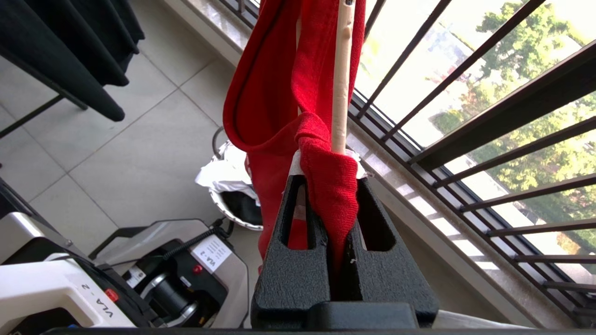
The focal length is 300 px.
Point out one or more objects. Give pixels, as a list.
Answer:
- laundry basket (232,210)

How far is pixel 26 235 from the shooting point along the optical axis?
0.409 m

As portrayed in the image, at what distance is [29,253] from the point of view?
40.5 centimetres

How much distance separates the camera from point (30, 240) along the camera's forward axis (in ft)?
1.337
